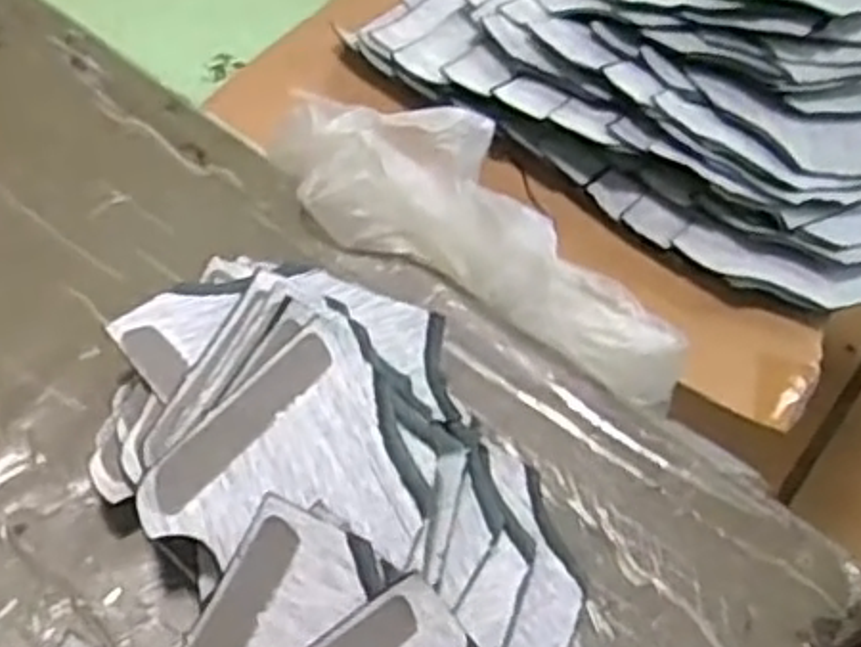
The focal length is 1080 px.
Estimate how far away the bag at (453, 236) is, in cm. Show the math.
Edges: (277, 130), (686, 352)
Physical size ≈ 22.5 cm
Size in the image = √((686 - 277)² + (352 - 130)²) = 465 px
Depth = focal length × physical size / size in the image = 1080 × 22.5 / 465 = 52.3 cm
